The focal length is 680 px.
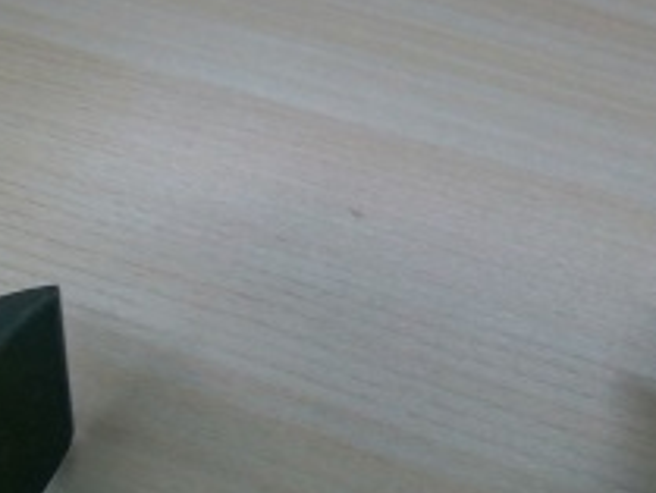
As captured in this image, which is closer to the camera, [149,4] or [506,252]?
[506,252]

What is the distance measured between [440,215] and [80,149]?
0.168ft

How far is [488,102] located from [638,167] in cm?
2.3

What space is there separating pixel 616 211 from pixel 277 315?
47 millimetres

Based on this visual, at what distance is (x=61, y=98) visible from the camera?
0.101 metres

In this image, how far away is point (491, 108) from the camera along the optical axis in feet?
0.328

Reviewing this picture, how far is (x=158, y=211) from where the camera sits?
91 millimetres

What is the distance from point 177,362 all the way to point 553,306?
46 millimetres

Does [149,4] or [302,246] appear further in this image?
[149,4]

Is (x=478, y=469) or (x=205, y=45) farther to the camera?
(x=205, y=45)

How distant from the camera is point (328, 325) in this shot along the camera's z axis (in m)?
0.083

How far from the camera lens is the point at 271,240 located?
89 mm

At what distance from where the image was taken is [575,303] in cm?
8.4

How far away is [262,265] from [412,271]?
0.019 metres

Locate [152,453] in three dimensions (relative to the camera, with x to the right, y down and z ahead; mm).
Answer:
(-20, 23, 75)

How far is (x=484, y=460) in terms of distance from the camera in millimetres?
75

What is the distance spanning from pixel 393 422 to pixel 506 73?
56 mm

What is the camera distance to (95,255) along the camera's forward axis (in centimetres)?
8.7

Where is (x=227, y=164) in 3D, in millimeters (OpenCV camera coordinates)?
(-14, -11, 95)

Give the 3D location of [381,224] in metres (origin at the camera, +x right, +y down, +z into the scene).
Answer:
(0.007, -0.003, 0.090)

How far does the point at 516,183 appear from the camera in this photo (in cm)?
9.3
